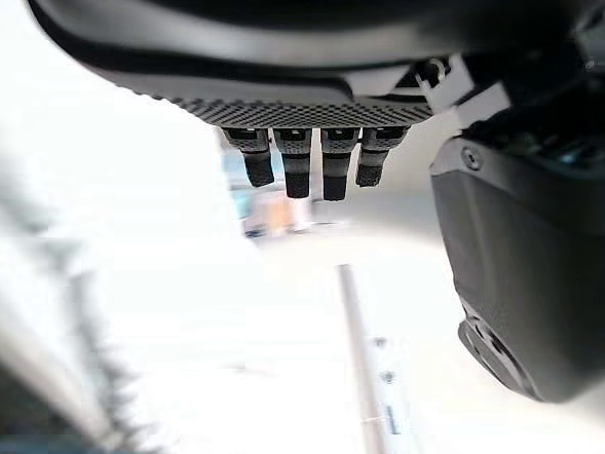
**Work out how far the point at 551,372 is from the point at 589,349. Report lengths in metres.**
0.013 m.

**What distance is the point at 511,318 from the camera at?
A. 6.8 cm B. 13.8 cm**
A.

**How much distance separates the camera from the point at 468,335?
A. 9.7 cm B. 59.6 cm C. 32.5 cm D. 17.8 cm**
A.

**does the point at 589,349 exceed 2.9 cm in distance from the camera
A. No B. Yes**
B.

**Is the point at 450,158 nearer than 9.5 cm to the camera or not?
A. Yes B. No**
A.

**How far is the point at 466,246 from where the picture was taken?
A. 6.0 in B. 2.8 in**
B.

